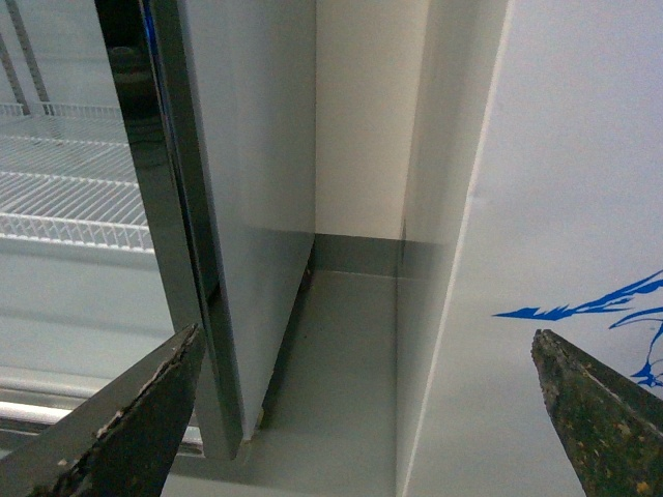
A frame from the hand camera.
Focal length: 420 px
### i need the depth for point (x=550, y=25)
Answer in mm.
185 millimetres

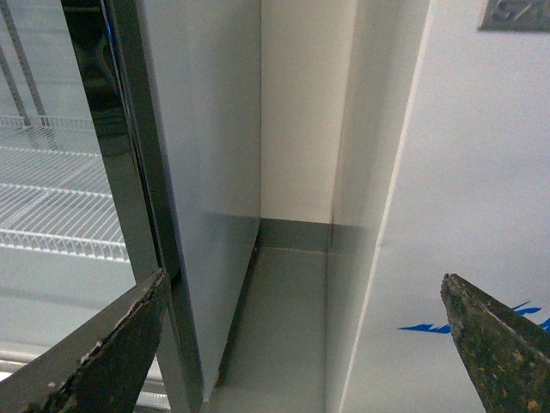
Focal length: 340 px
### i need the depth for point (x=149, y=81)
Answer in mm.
272 millimetres

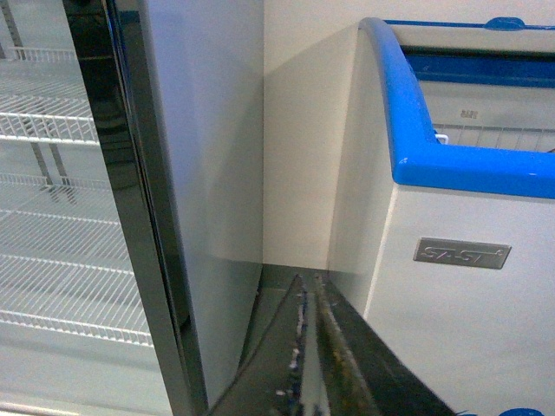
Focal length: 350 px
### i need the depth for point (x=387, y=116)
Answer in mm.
291 millimetres

